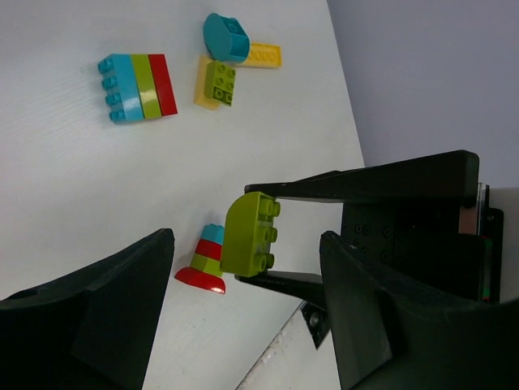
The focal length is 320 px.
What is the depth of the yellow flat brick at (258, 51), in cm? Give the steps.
Actual size ≈ 3.5 cm
Edges: (258, 43), (258, 67)
Size in the image = 67 − 43 = 24 px
Depth = focal length × actual size / size in the image = 320 × 3.5 / 24 = 46.7 cm
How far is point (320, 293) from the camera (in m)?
0.17
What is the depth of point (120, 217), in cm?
34.4
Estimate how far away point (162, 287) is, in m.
0.13
